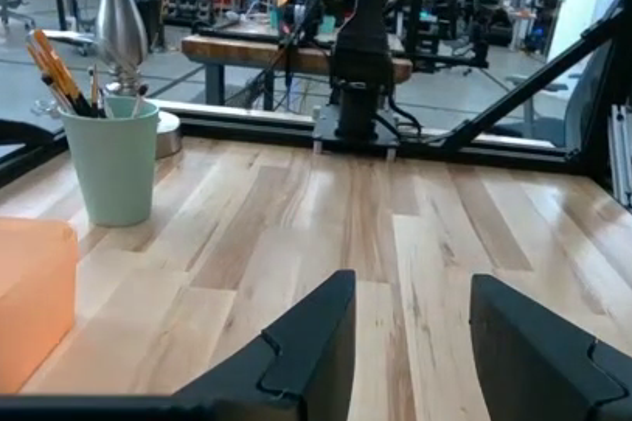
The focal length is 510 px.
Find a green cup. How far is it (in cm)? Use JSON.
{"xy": [112, 142], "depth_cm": 43.4}
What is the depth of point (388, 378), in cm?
33.7
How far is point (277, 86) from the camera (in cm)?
215.7
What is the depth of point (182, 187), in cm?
58.1
